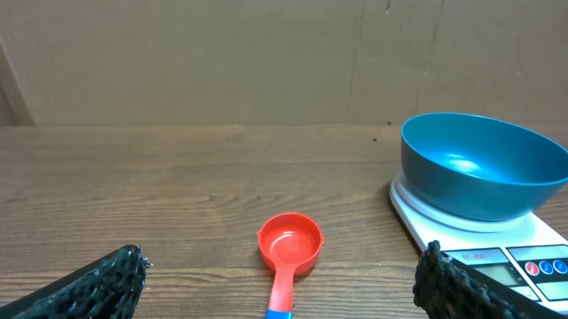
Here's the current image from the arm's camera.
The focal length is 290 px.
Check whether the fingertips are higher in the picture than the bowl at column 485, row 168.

Nope.

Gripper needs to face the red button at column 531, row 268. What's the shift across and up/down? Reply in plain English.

Needs 0.24 m to the right and 0.14 m down to point at the red button at column 531, row 268.

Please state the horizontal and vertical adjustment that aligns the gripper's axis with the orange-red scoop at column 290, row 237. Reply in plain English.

To center the orange-red scoop at column 290, row 237 on the tool axis, the gripper moves 0.01 m to the right and 0.14 m down.

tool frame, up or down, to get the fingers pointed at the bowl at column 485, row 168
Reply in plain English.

For pointing at the bowl at column 485, row 168, the required vertical shift in the gripper's frame is down.

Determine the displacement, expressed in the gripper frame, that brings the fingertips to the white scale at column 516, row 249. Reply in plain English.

In the end effector's own frame, reaching the white scale at column 516, row 249 takes a move of 0.24 m to the right, 0.14 m down and 0.15 m forward.

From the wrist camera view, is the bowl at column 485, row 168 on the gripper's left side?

Nope

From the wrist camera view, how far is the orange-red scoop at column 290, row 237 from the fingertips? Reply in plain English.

Looks like 0.23 m.

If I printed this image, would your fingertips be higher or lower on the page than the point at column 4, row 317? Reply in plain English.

In the image, the fingertips appear higher than the point at column 4, row 317.

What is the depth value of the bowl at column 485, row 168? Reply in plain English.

I'd say 0.38 m.

